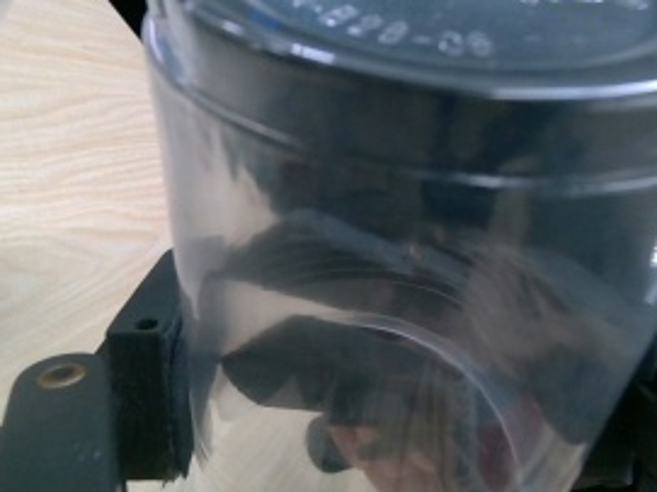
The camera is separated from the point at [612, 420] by 7.8 cm.
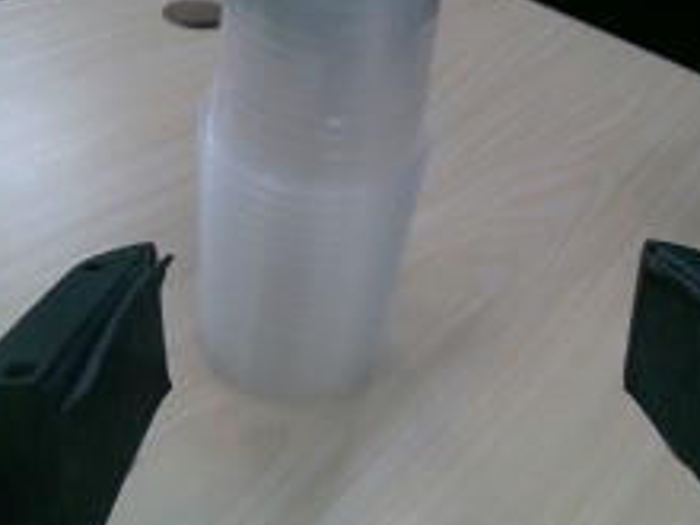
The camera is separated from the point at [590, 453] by 25.5 cm.
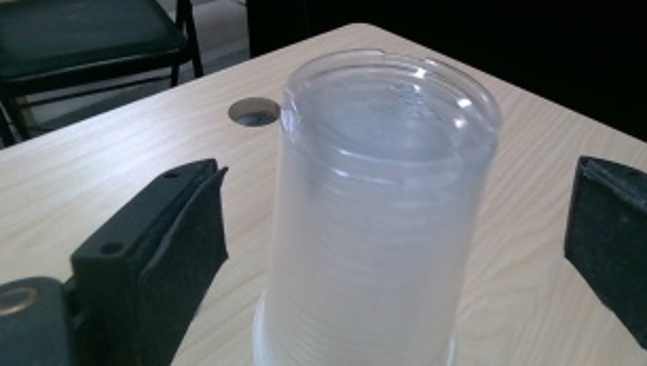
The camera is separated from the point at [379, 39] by 56.2 cm.
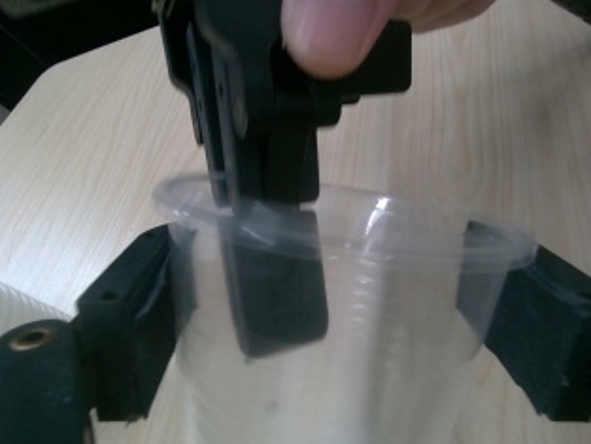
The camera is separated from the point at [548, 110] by 20.4 cm.
